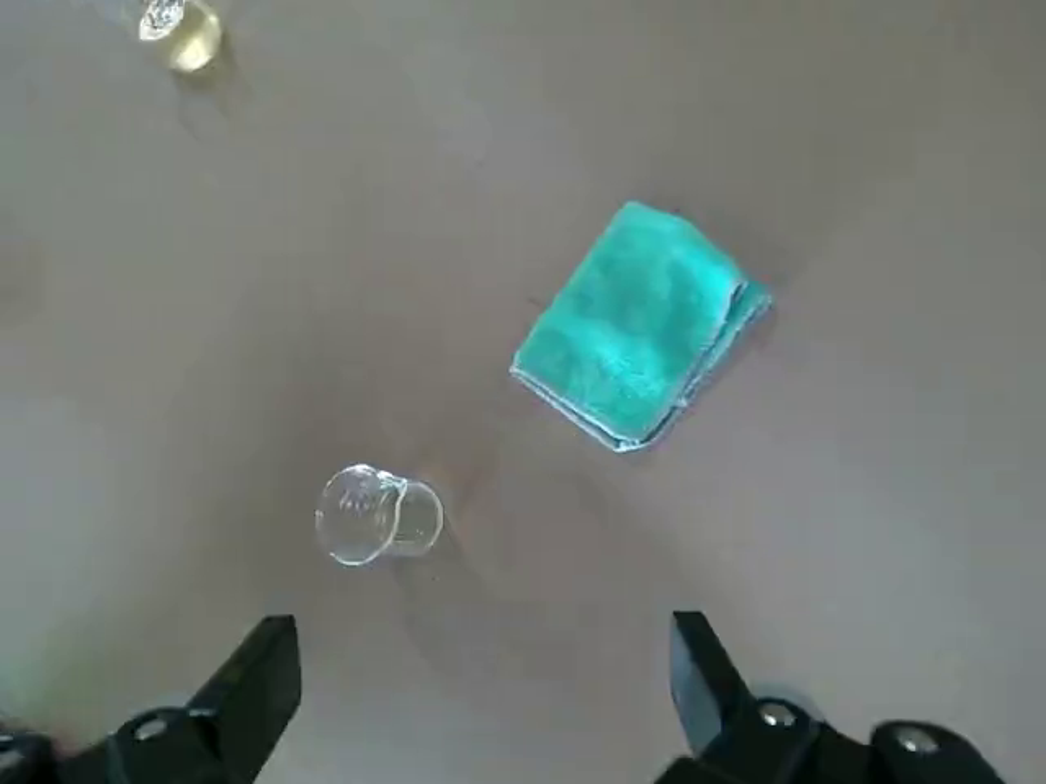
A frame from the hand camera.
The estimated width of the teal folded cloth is fifteen centimetres.
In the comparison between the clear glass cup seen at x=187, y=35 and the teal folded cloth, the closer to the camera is the teal folded cloth.
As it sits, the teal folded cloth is three centimetres tall.
